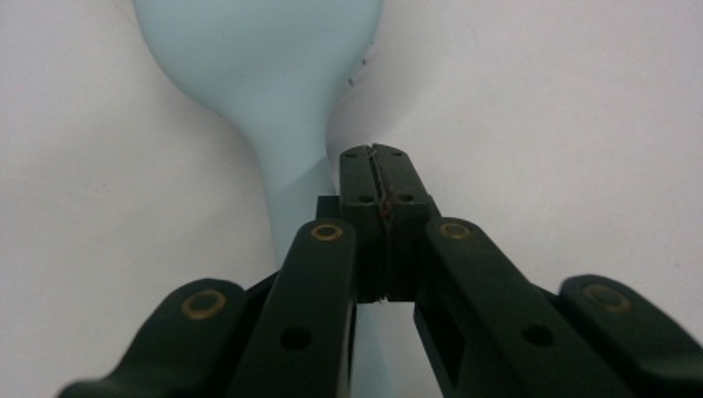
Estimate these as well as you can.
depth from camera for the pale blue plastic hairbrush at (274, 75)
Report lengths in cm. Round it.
9
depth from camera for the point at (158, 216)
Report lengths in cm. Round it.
13
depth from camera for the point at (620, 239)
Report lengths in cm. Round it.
13
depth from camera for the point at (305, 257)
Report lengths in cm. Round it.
7
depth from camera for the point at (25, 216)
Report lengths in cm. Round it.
13
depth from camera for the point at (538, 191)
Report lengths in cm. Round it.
13
